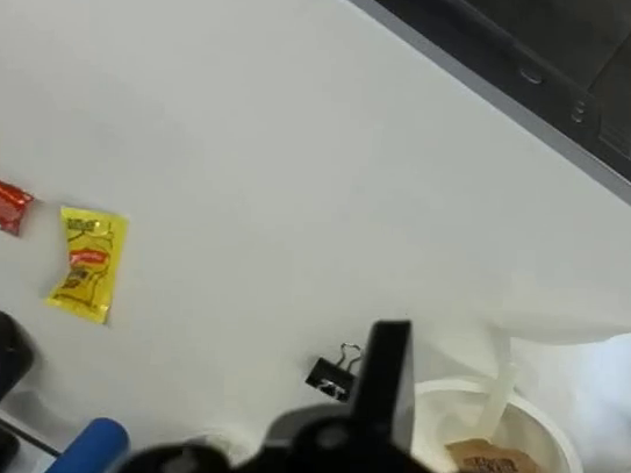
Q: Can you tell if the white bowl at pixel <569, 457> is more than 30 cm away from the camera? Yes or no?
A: Yes.
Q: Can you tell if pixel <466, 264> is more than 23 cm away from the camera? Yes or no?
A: Yes.
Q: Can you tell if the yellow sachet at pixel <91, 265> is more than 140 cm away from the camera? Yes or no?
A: No.
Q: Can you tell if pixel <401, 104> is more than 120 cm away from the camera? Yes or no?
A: No.
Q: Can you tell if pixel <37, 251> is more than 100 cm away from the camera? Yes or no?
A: No.
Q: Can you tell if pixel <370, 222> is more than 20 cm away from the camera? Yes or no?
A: Yes.
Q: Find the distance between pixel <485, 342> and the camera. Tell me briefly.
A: 53.6 cm from the camera.
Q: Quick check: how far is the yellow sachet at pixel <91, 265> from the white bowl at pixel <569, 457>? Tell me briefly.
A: Somewhere around 32.7 cm.
